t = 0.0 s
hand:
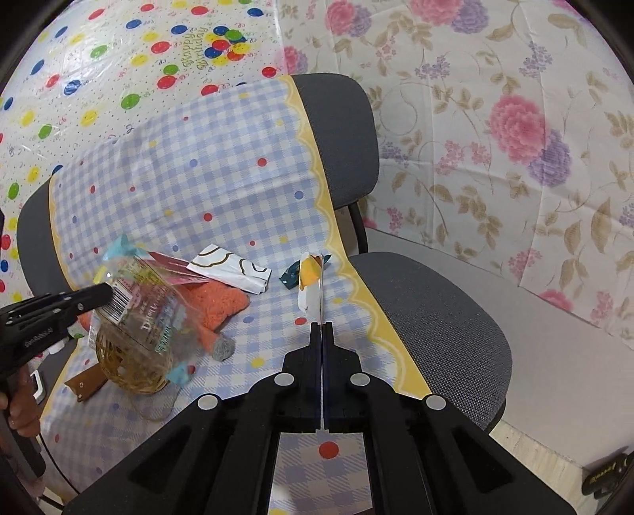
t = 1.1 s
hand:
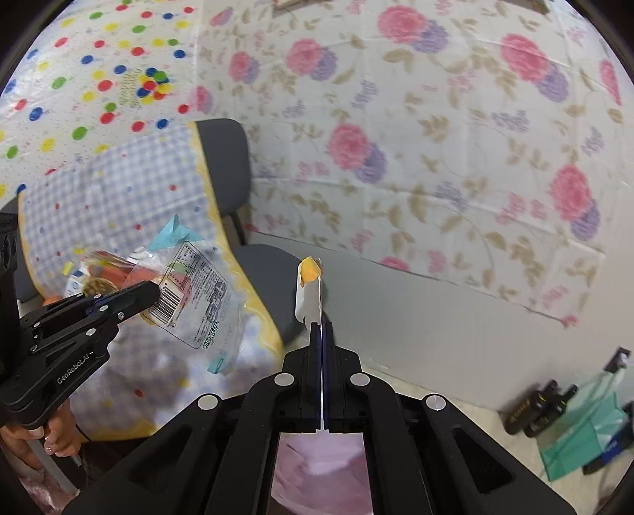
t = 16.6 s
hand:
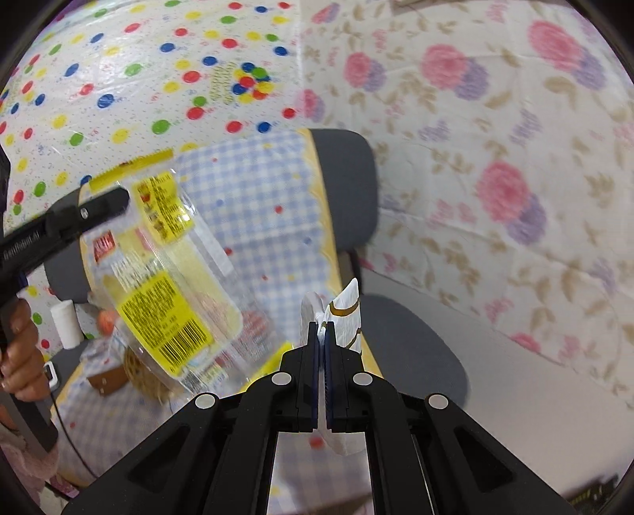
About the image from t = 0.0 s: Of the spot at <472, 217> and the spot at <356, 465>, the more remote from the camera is the spot at <472, 217>.
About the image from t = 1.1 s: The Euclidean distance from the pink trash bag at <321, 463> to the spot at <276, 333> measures 16.3 inches.
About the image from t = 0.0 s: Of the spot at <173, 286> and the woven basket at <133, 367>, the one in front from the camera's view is the woven basket at <133, 367>.
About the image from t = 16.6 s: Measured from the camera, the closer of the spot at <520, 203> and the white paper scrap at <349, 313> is the white paper scrap at <349, 313>.
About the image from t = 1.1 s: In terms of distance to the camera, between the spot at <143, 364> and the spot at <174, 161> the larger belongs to the spot at <174, 161>.
